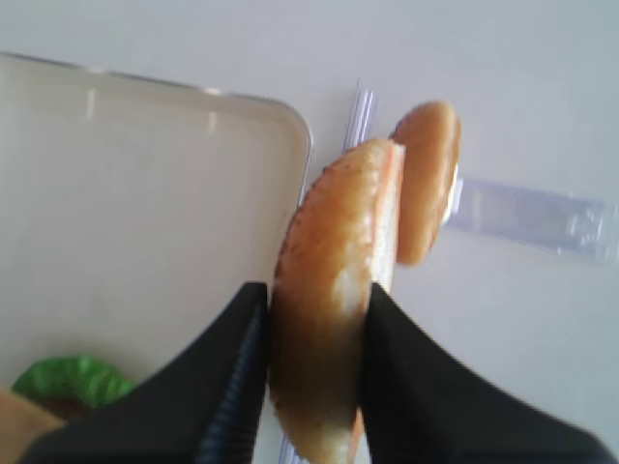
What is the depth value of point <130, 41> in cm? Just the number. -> 32.7
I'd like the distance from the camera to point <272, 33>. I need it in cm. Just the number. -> 31.6
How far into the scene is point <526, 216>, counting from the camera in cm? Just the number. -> 29.6
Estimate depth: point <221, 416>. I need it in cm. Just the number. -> 6.6
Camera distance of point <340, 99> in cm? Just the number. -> 31.1
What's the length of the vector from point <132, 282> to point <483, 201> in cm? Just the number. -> 24.2
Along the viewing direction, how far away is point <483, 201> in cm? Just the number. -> 29.9
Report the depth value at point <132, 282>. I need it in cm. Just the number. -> 33.0
